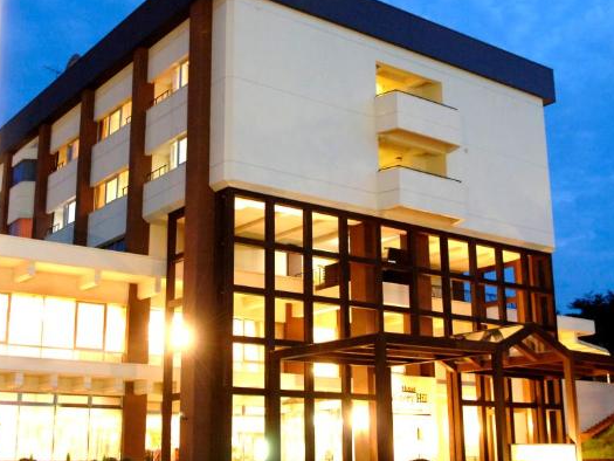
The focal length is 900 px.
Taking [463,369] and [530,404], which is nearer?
[463,369]

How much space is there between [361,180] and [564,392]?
53.6 ft

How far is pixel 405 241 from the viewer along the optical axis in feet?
132

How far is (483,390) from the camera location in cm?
3941

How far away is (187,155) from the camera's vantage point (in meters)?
35.1

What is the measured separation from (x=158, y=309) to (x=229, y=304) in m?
5.97

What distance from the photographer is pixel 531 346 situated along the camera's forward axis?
33.8 m

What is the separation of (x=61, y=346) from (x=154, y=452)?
18.8 feet

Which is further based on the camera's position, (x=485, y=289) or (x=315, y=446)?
(x=485, y=289)

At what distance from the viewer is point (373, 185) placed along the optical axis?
3849 cm

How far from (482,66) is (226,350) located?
20.4 meters

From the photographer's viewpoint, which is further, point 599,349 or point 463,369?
point 599,349

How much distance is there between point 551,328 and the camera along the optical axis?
144ft

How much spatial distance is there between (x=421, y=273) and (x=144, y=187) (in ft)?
41.8

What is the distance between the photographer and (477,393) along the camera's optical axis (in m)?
41.1

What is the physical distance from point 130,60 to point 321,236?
12124 millimetres

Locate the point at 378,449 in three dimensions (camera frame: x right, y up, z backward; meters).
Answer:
(2.35, -7.23, -29.78)

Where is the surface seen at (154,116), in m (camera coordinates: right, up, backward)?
(-6.65, 4.99, -39.07)

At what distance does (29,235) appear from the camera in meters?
47.7

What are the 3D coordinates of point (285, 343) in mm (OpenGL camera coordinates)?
(-815, -4330, -34557)

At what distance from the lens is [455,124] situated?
41107 millimetres
